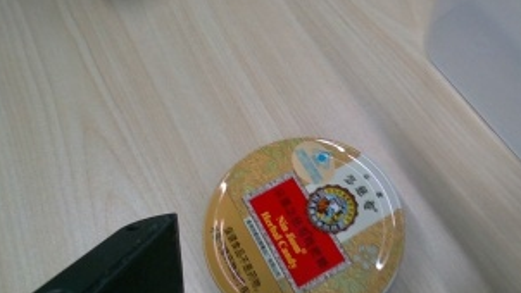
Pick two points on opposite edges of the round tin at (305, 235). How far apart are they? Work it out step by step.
Physical span ≈ 6.7 cm
Edge pixels: (206, 235), (402, 235)
Span in the image = 402 − 206 = 196 px
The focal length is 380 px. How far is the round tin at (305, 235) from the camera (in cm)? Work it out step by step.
Distance = focal length × physical span / span in the image = 380 × 6.7 / 196 = 13.0 cm
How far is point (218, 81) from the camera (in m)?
0.186
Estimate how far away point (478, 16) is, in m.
0.198
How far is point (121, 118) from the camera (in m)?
0.179
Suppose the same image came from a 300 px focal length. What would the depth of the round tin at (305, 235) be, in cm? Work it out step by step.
Distance = focal length × physical span / span in the image = 300 × 6.7 / 196 = 10.3 cm
